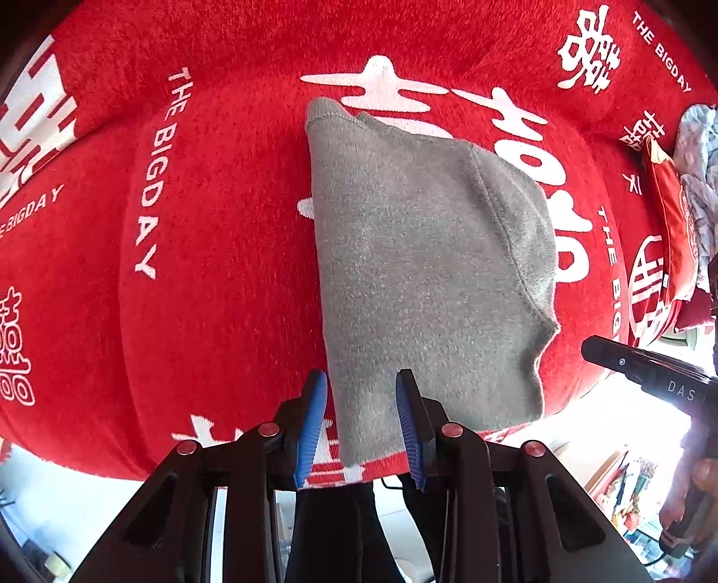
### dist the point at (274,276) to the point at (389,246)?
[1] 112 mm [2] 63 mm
[1]

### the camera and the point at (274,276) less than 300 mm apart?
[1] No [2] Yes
[2]

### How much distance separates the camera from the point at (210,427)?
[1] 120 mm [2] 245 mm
[2]

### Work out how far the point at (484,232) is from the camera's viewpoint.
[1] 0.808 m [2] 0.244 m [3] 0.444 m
[2]

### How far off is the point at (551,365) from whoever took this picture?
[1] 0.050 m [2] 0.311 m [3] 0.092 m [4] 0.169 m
[2]

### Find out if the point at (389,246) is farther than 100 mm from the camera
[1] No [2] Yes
[2]

